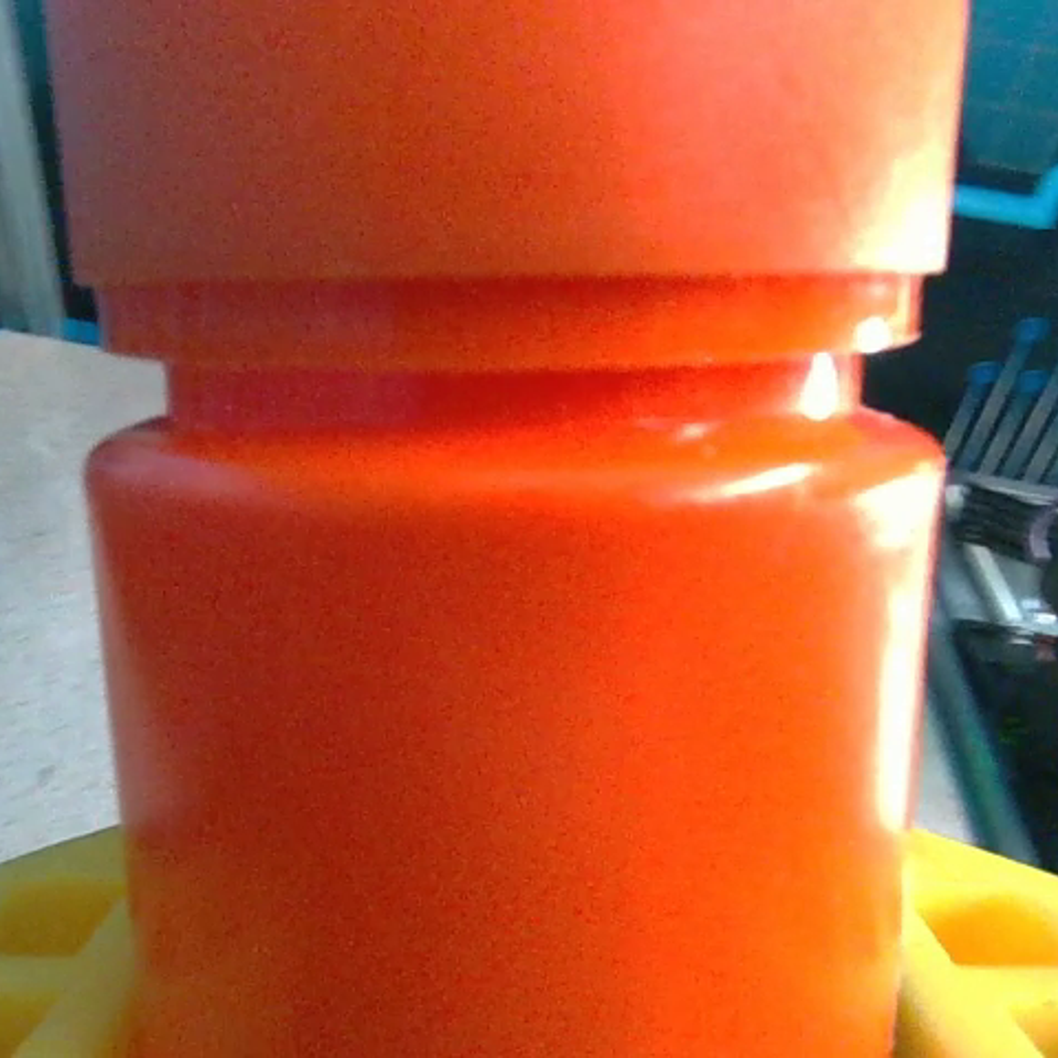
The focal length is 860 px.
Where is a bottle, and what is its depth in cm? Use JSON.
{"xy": [505, 662], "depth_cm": 4.5}
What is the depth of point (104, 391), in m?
0.646
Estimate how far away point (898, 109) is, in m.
0.046
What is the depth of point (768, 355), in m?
0.047
